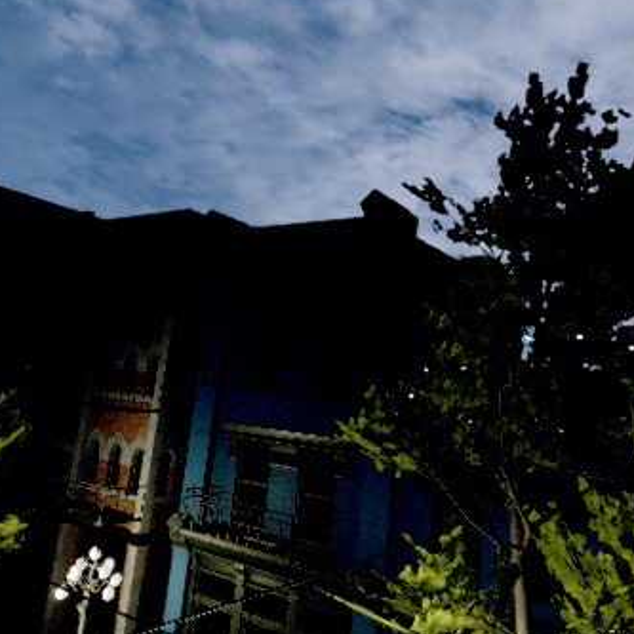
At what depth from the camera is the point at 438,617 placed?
18.9 ft

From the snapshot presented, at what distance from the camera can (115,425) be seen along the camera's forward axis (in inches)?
705

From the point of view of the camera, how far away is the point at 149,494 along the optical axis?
16580 millimetres

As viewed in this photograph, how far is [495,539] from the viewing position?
755 centimetres

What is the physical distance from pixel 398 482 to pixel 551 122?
7.83 metres

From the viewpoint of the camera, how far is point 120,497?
17126 millimetres

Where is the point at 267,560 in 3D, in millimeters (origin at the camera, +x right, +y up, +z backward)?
(-960, -4913, -13352)

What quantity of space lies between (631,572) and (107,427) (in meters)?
15.2

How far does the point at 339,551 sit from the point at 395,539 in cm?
126

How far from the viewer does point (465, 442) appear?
8486mm

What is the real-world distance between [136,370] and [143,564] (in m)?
5.02

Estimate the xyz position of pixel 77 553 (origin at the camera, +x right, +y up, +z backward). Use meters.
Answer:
(-6.54, -6.34, -18.14)

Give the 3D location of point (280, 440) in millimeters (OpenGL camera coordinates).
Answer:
(-742, -2620, -13950)

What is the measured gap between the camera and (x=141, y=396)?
17300 mm

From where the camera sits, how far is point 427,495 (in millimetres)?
11890

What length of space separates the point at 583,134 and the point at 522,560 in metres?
4.95

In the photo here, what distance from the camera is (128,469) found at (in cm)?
1726
